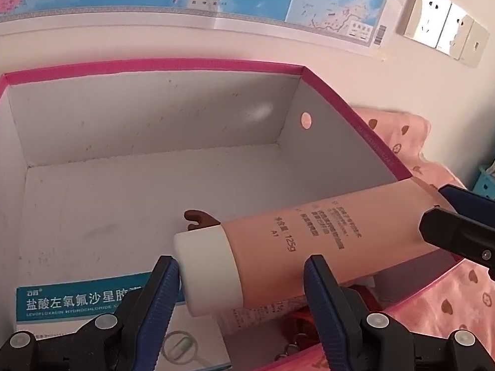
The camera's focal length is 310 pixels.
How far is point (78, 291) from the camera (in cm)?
14.7
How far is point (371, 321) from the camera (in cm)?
7.4
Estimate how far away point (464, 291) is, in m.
0.265
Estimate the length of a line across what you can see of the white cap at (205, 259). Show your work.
Real size ≈ 3.6 cm
Edge pixels: (198, 229), (217, 311)
Size in the image = √((217 - 198)² + (311 - 229)²) = 84 px
